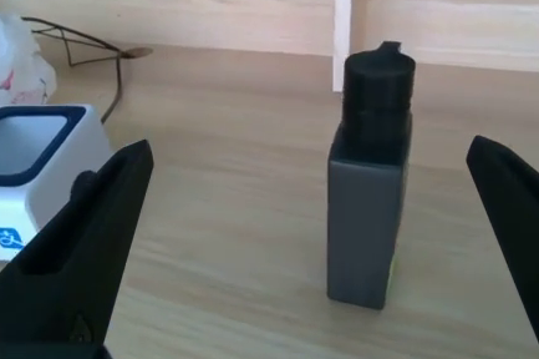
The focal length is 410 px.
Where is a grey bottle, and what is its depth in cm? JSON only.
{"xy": [370, 224], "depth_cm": 19.9}
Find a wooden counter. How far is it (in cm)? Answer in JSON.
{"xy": [235, 254], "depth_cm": 28.0}
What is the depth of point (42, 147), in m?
0.297
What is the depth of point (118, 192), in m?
0.096
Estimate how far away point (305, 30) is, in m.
0.530
